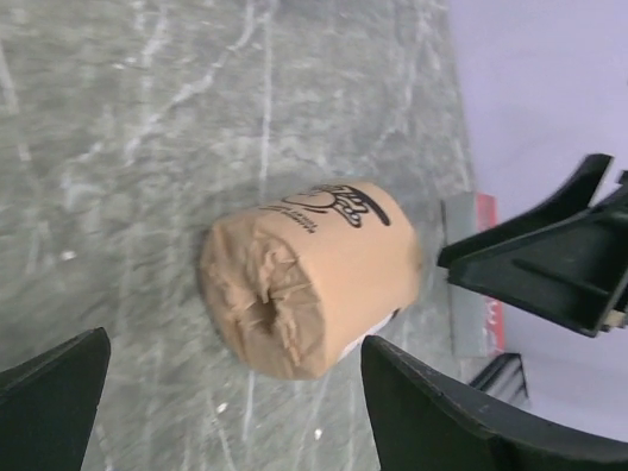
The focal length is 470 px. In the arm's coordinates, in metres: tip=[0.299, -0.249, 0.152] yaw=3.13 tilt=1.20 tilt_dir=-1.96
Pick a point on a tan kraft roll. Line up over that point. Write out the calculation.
Tan kraft roll: pixel (306, 272)
Spot straight below the gripper: (63, 350)
Error right in the picture ~ 0.085 m
Error up in the picture ~ 0.041 m
Picture right, in the arm's axes = (cos(yaw), sin(yaw)) = (cos(3.13), sin(3.13)) = (-1.000, 0.012)
Picture up, in the arm's axes = (-sin(yaw), cos(yaw)) = (-0.012, -1.000)
Move = error right * picture right + error up * picture up = 0.085 * (-1.000, 0.012) + 0.041 * (-0.012, -1.000) = (-0.085, -0.040) m
Goal = tip + move = (0.299, -0.249) + (-0.085, -0.040) = (0.214, -0.289) m
Length of the move = sqrt((-0.085)**2 + (-0.040)**2) = 0.094 m
Already lined up (within 0.02 m)? 0.094 >= 0.02, so no
